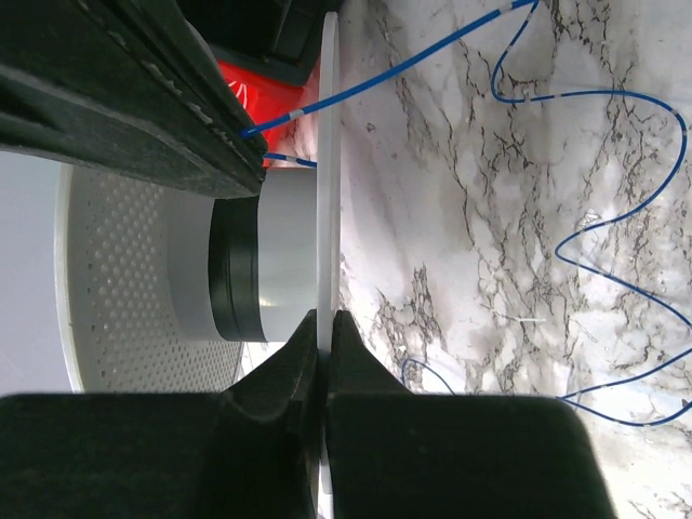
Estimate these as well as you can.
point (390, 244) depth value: 322 millimeters
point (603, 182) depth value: 206 millimeters
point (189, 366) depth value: 165 millimeters
